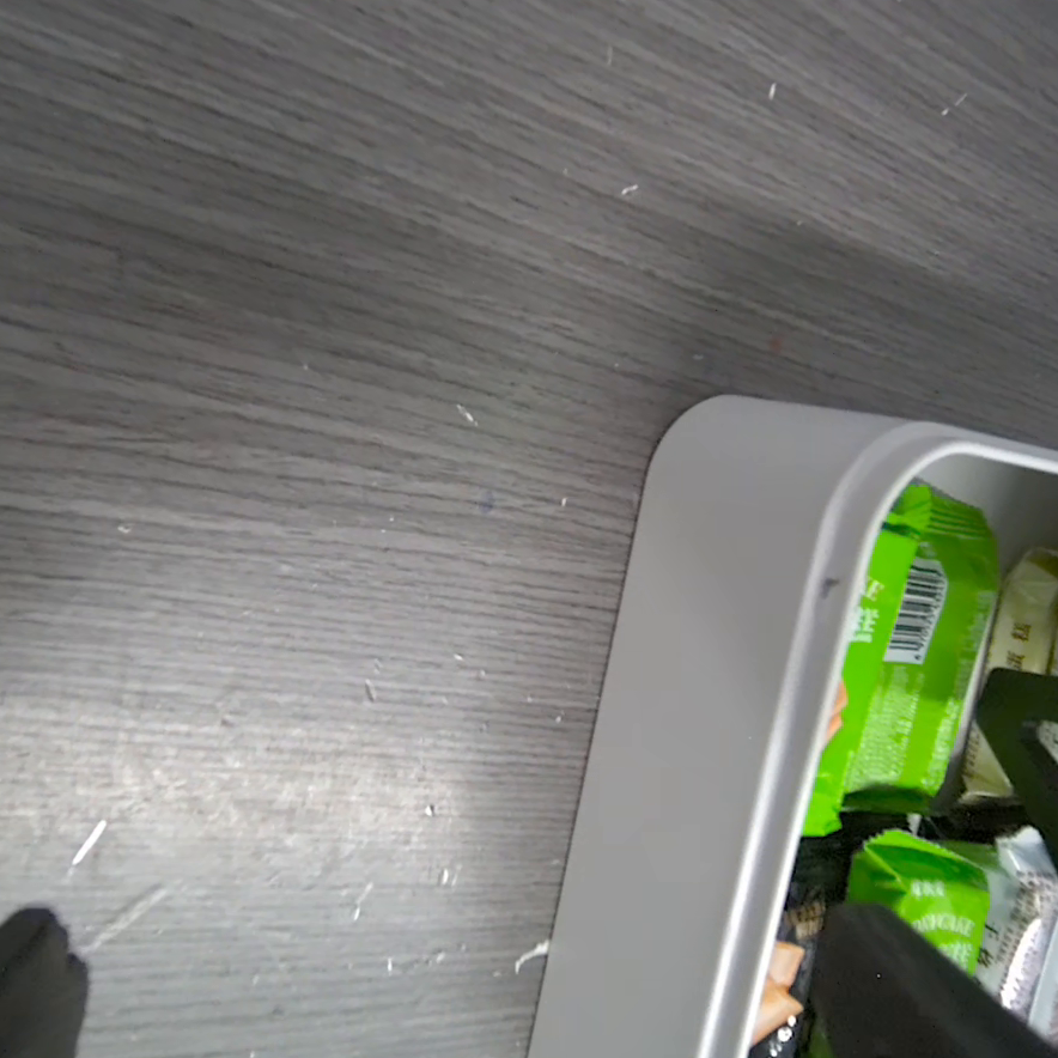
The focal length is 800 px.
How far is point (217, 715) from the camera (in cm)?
15.6
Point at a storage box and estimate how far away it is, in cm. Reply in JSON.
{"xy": [776, 480], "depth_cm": 15.2}
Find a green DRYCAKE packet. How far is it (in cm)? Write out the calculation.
Pixel: (935, 639)
Edges: (886, 809), (957, 500)
Size in the image = sqrt((957 - 886)**2 + (809 - 500)**2) = 317 px
Real size ~ 7.8 cm
Distance from the camera = focal length * real size / size in the image = 800 * 7.8 / 317 = 19.7 cm
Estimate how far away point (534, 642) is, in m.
0.182
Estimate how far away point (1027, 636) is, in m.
0.217
